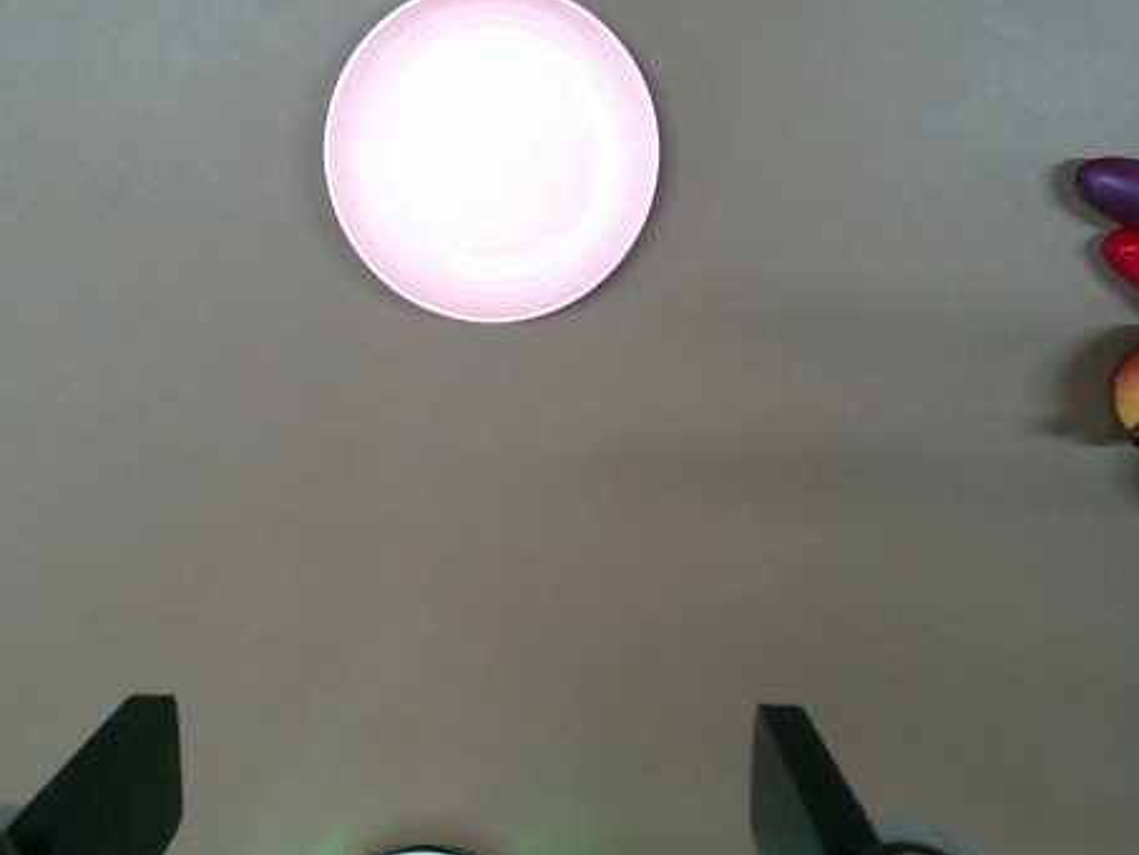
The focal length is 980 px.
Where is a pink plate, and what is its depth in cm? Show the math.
Position in the image: (489, 129)
Opposite edges: (325, 150), (657, 150)
Apparent size = 657 - 325 = 332 px
Physical size ≈ 19.8 cm
Distance = focal length * physical size / apparent size = 980 * 19.8 / 332 = 58.4 cm
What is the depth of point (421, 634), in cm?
68.2
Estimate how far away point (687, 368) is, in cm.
63.3
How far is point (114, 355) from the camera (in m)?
0.64
